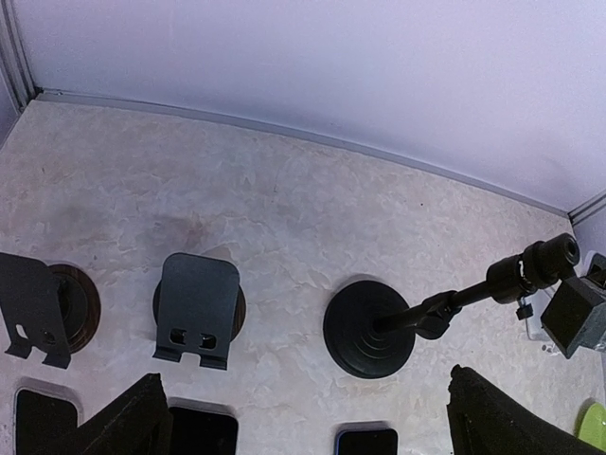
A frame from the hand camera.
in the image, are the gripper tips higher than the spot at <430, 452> Yes.
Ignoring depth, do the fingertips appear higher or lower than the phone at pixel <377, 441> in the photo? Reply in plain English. In the photo, the fingertips appear higher than the phone at pixel <377, 441>.
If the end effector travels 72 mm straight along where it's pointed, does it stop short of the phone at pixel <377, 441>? Yes
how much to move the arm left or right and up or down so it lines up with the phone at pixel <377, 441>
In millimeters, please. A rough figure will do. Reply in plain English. Move 76 mm to the right and 244 mm down.
